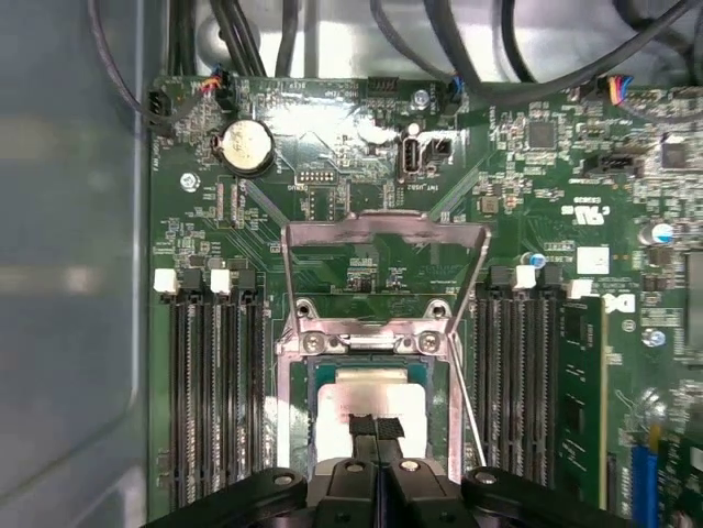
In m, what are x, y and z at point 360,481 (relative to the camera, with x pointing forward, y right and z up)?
(0.108, 0.002, -0.053)

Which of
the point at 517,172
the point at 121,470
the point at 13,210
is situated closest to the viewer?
the point at 13,210

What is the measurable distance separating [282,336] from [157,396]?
0.186 ft

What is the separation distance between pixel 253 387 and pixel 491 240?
0.116 m

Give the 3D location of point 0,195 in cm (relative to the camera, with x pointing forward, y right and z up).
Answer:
(10.2, -8.3, 1.8)

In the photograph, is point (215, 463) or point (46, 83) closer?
point (46, 83)

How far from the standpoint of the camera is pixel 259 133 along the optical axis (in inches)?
6.84

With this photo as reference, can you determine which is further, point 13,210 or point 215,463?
point 215,463

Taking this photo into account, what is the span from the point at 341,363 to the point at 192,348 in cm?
6.0

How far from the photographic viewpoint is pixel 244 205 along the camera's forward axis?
7.04 inches

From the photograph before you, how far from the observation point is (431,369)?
17.8 centimetres

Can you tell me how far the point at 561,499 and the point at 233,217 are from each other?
0.480 ft

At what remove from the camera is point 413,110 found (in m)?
0.182

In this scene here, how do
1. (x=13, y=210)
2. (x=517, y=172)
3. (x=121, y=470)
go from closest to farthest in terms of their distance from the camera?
1. (x=13, y=210)
2. (x=121, y=470)
3. (x=517, y=172)

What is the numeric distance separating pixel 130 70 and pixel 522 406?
20.5 centimetres

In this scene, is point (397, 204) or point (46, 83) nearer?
point (46, 83)

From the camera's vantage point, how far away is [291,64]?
195 mm

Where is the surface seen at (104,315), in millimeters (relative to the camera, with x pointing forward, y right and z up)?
(150, -86, -16)

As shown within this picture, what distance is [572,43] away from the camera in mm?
198

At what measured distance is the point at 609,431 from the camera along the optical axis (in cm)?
18.4

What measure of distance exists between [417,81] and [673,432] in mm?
172

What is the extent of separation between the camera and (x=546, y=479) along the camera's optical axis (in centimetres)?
18.0

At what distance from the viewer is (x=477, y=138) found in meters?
0.183
